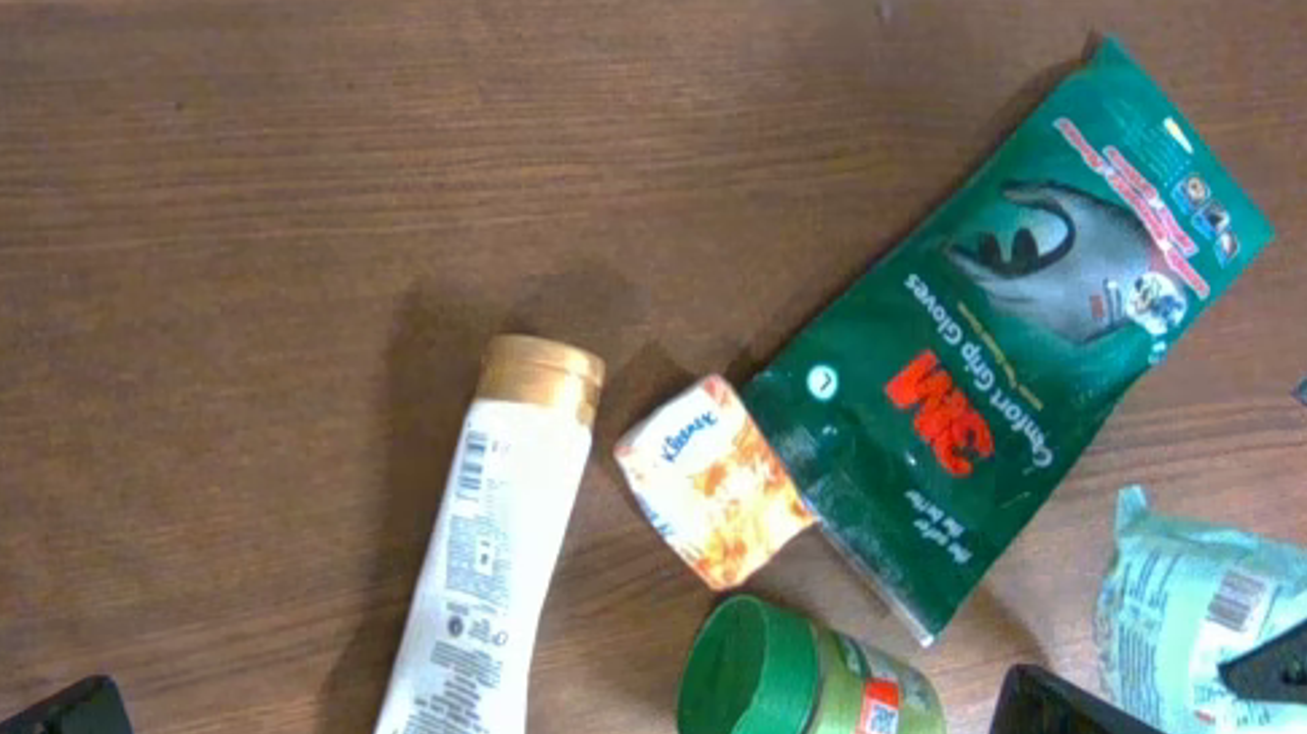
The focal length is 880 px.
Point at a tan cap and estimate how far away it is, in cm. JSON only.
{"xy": [539, 372], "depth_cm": 32.2}
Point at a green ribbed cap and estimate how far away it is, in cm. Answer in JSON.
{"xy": [746, 692], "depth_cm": 31.7}
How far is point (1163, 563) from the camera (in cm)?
34.6
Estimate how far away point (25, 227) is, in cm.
32.5
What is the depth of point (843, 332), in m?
0.392
